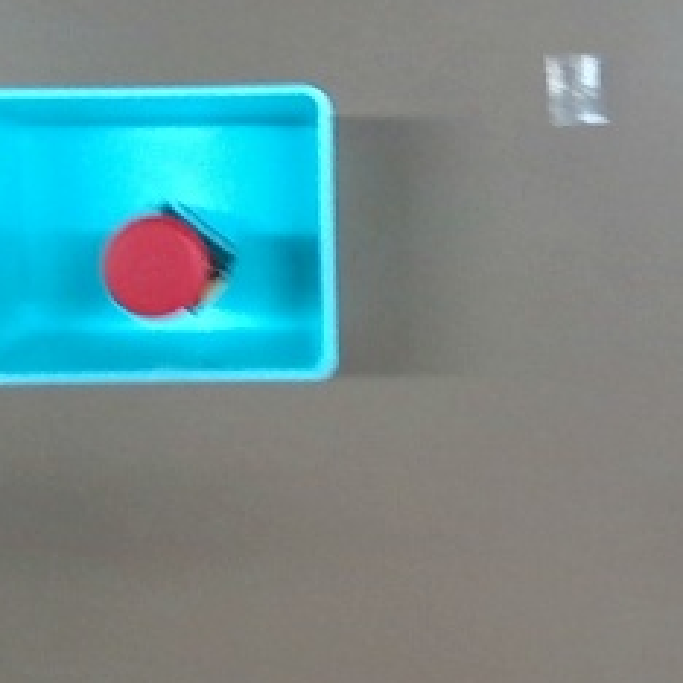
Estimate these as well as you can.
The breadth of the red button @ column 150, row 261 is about 0.04 m.
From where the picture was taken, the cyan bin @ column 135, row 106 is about 0.44 m away.
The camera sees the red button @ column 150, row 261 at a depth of 0.41 m.
